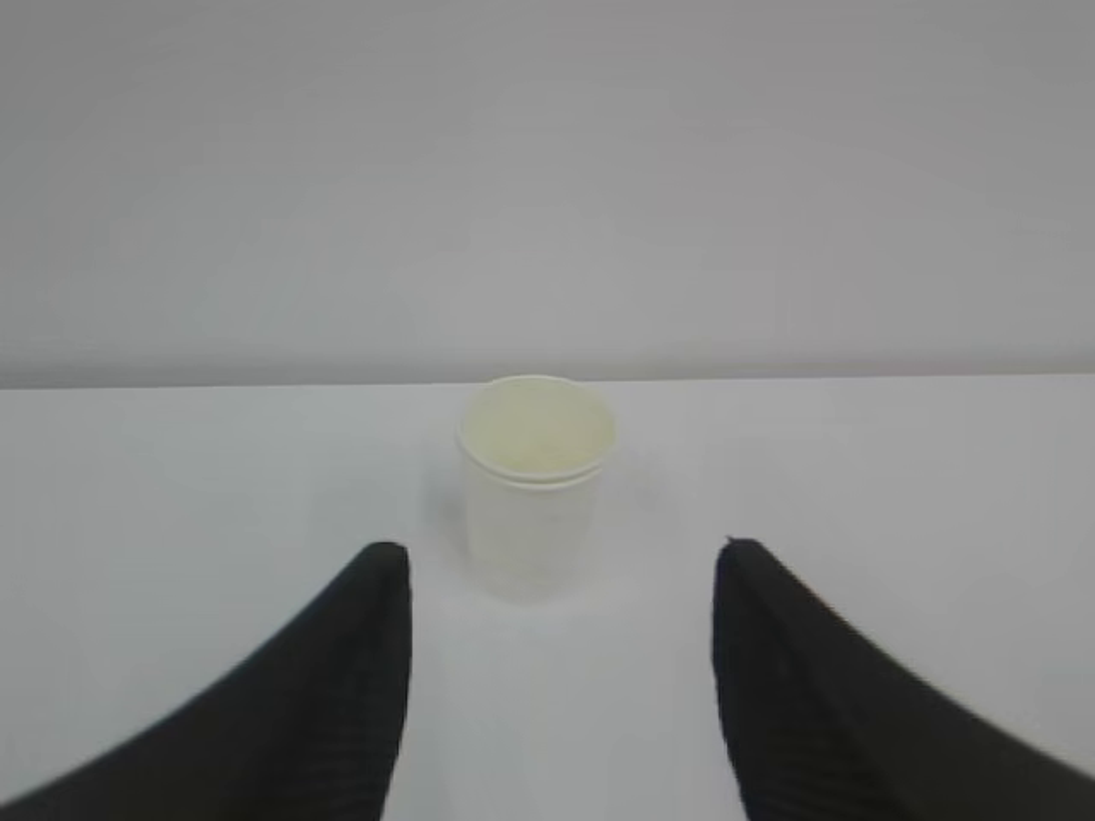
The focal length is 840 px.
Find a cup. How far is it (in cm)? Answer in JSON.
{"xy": [538, 435], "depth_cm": 38.8}
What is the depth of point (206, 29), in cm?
37.5
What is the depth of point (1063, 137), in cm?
46.1
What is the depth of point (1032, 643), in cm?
39.7
